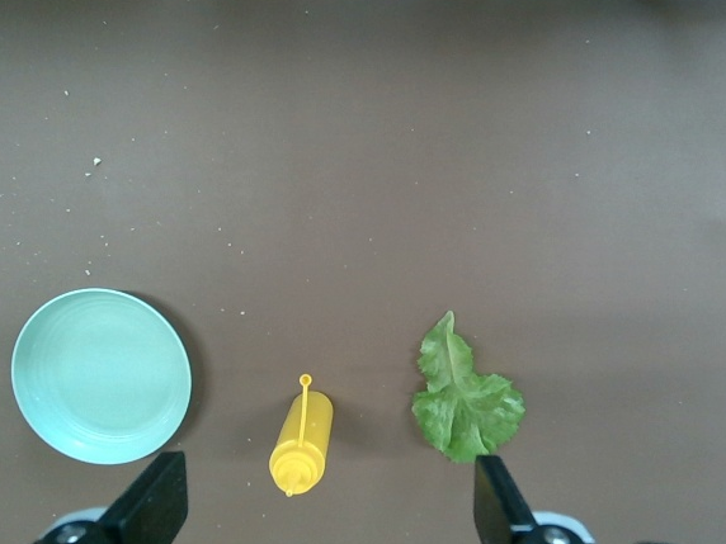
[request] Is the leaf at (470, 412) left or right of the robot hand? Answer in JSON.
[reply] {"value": "right"}
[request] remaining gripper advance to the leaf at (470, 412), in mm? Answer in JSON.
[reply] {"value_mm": 373}
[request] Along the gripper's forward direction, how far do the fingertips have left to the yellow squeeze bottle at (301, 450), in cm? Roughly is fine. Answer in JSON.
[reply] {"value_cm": 24}
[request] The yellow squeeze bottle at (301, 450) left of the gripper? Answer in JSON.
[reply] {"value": true}
